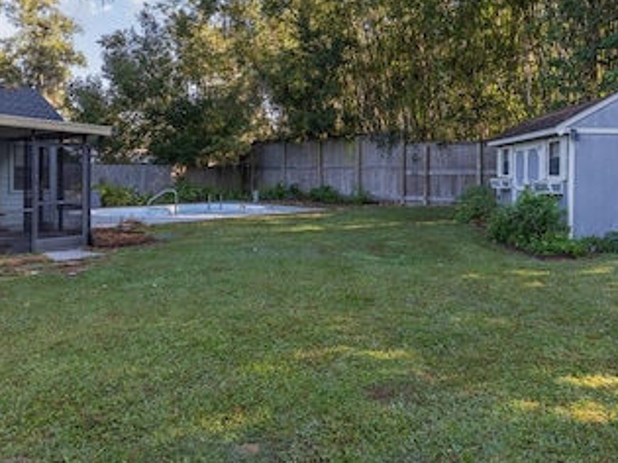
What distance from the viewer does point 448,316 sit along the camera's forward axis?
4428 mm

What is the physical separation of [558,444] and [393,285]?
3.04 meters

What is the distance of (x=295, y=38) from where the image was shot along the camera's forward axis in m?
16.8

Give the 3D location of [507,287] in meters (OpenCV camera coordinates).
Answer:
(1.86, 0.50, 5.41)

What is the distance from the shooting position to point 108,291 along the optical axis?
5466mm

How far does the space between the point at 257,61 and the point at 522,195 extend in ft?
39.0

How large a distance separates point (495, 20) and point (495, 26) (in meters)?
0.14

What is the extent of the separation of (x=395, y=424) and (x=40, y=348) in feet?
7.86

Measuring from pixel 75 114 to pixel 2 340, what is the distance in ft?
55.6

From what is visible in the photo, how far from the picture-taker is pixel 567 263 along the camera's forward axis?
662 cm

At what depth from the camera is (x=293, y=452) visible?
8.16ft

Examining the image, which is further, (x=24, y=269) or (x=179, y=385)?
(x=24, y=269)

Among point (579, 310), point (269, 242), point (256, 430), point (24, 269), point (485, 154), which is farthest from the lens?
point (485, 154)

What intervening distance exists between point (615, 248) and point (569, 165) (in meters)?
1.20

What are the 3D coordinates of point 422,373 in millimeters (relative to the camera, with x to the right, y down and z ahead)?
(642, 780, 3311)

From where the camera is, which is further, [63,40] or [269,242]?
[63,40]

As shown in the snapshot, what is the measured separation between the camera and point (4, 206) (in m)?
10.3

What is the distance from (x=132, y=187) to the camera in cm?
1854

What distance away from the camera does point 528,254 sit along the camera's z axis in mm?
7294

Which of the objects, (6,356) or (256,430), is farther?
(6,356)

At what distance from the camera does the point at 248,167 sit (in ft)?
66.7

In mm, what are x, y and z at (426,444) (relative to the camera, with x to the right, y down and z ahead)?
(500, 882, 2523)

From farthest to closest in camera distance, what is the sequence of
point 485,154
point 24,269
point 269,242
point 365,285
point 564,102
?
point 485,154, point 564,102, point 269,242, point 24,269, point 365,285
